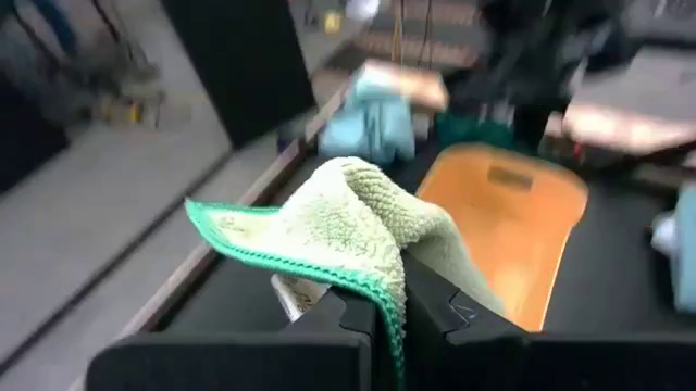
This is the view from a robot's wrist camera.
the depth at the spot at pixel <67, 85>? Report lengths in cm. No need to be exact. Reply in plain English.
I'd estimate 272 centimetres.
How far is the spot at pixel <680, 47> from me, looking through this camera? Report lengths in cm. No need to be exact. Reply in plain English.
75 centimetres or so.
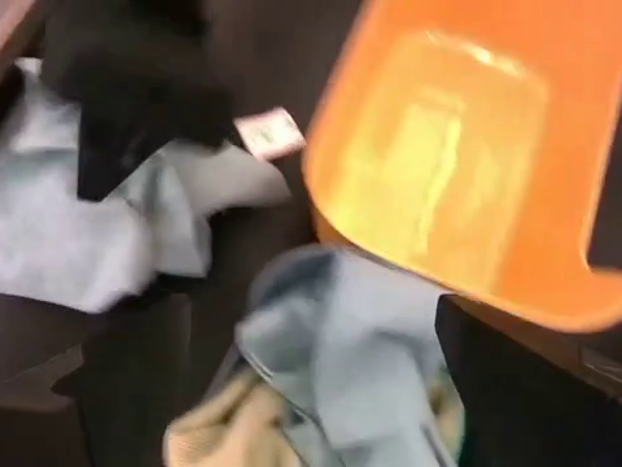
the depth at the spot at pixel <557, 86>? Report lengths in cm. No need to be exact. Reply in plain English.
I'd estimate 37 centimetres.
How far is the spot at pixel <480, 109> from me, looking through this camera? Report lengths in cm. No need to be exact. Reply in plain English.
38 centimetres or so.
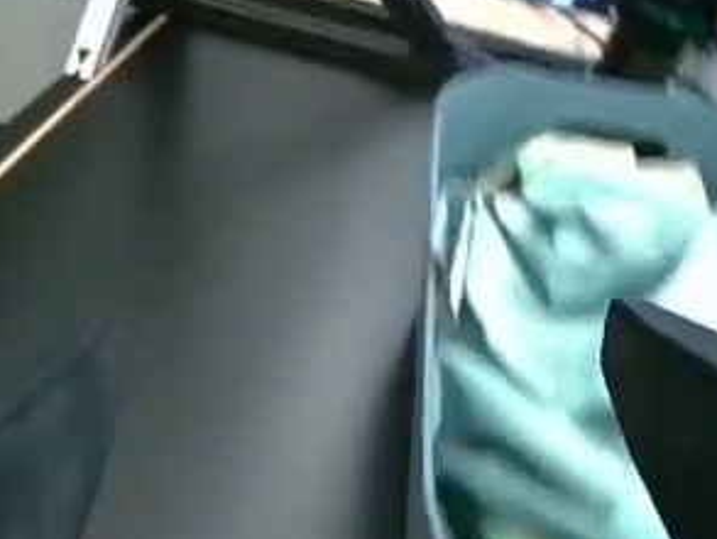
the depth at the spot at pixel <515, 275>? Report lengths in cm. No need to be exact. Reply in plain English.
I'd estimate 32 centimetres.
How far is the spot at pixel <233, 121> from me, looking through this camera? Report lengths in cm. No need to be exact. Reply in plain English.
52 centimetres or so.
